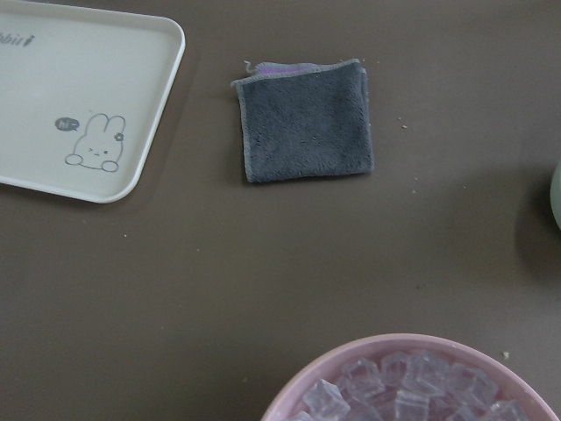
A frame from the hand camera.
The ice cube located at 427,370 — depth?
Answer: 26.6 centimeters
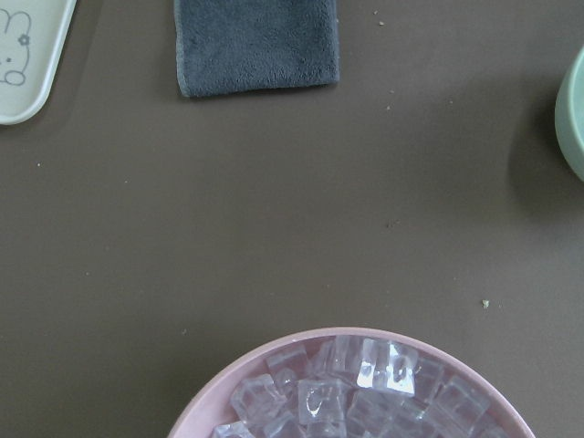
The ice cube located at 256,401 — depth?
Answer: 25.2 centimeters
